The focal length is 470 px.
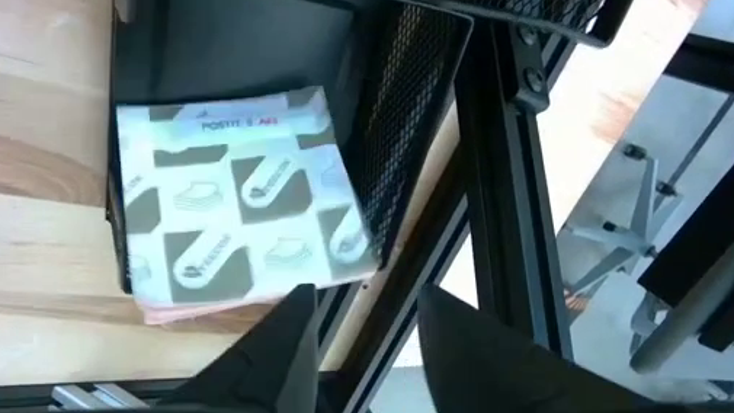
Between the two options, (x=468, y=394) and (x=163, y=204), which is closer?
(x=468, y=394)

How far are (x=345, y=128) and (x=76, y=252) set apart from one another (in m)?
0.125

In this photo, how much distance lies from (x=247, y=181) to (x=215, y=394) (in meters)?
0.111

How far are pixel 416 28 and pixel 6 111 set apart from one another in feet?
0.490

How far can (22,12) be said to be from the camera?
0.139 metres

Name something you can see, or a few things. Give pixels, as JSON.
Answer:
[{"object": "dark mesh-walled organizer", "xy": [416, 102]}]

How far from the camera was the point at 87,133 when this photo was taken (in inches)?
6.47

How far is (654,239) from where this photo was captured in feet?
5.697

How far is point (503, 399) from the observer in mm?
67

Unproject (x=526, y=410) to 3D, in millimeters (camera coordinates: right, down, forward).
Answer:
(20, 26, 61)

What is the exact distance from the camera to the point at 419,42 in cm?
19.0

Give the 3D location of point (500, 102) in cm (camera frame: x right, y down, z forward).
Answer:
(4.6, -3.6, 16.8)

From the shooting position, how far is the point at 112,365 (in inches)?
8.62

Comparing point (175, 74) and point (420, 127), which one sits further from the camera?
point (420, 127)

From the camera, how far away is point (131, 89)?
16.2 centimetres

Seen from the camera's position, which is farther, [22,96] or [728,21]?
[728,21]

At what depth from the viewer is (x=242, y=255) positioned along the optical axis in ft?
0.488

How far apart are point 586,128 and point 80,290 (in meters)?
0.288
